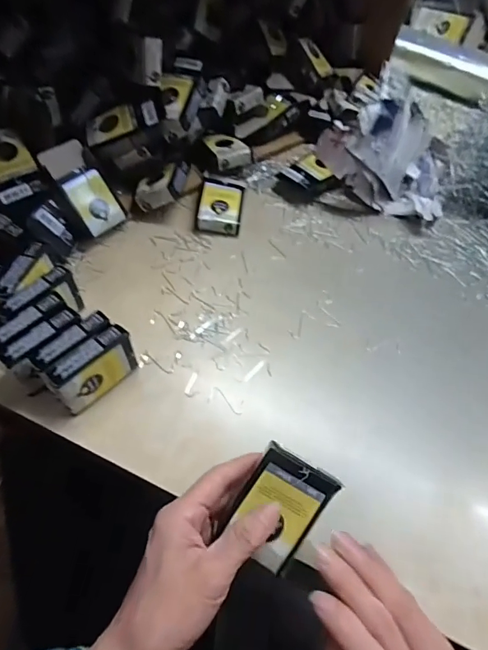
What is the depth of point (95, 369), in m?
0.371
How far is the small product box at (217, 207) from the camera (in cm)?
54.1
